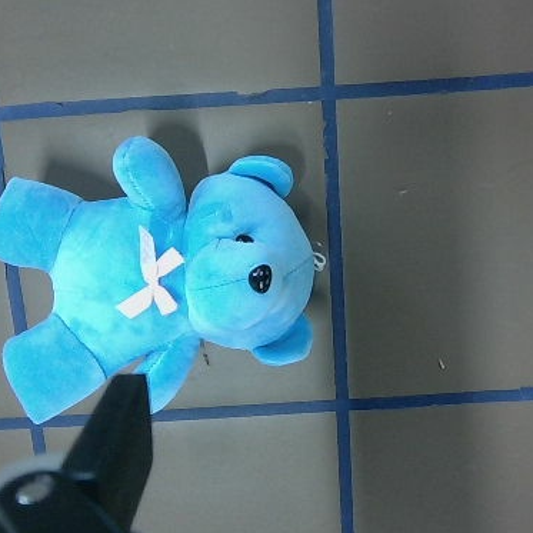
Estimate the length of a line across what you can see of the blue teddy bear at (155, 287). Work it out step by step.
True size: about 17.0 cm
Edge pixels: (133, 137), (172, 397)
Apparent size = sqrt((172 - 133)^2 + (397 - 137)^2) = 263 px
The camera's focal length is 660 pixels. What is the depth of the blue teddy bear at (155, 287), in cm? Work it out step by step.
Depth = focal length * true size / apparent size = 660 * 17.0 / 263 = 42.7 cm
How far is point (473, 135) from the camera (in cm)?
46.7
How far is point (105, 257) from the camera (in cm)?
42.2
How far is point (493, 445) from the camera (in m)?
0.50
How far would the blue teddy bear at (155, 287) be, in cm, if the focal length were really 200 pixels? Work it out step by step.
Depth = focal length * true size / apparent size = 200 * 17.0 / 263 = 12.9 cm
